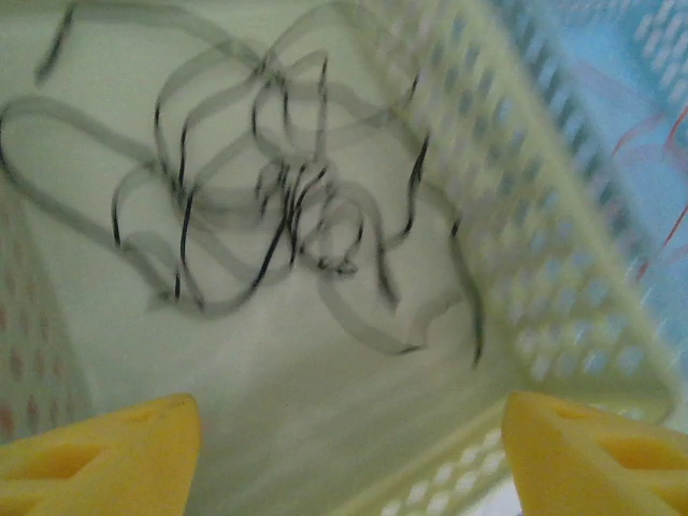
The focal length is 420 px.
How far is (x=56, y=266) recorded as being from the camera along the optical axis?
0.17 meters

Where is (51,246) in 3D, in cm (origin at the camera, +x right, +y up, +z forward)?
(-12.0, 0.4, 17.1)

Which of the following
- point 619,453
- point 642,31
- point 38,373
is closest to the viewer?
point 619,453

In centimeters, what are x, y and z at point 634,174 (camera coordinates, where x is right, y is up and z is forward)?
(21.4, 6.1, 30.9)

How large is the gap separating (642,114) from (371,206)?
10.15 inches

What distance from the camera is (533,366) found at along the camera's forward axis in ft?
0.71

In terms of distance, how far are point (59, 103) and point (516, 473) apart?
0.22 meters

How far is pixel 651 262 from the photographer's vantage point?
183mm

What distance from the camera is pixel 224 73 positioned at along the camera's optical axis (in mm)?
217

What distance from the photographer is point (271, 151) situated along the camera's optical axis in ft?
0.71

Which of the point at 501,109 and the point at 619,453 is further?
the point at 501,109

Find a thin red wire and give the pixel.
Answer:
(679, 120)

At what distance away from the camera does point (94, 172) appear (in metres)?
0.18

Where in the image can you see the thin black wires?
[285,204]

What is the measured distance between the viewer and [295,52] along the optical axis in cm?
23.5

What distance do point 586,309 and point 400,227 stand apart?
97 mm

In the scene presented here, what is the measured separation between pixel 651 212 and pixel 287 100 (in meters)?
0.27

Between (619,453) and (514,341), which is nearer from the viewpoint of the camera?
(619,453)

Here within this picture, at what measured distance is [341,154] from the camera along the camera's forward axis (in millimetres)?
229
